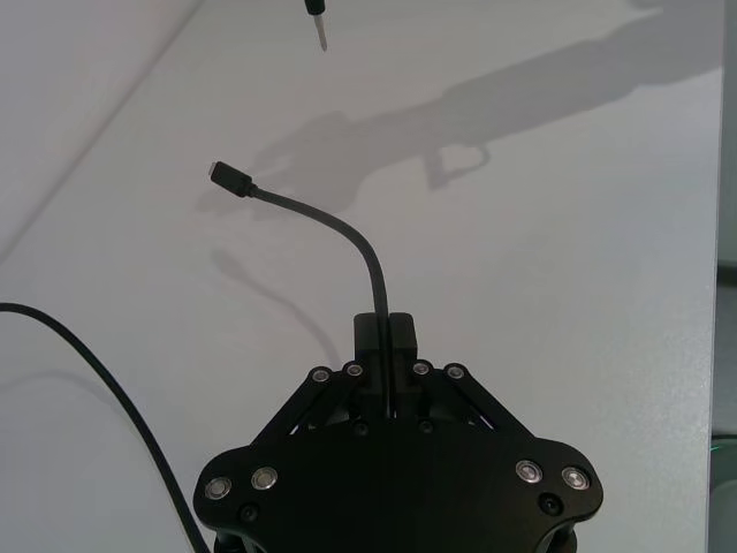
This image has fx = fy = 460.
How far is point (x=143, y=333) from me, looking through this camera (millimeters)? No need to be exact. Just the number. 302
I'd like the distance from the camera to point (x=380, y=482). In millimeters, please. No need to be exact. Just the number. 104
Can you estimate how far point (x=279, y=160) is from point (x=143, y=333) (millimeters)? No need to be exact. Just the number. 168
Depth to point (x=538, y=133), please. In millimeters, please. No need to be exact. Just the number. 314
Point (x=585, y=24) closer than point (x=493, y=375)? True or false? false
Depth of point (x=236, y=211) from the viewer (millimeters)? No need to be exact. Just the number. 347
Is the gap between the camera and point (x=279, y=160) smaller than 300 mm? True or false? false
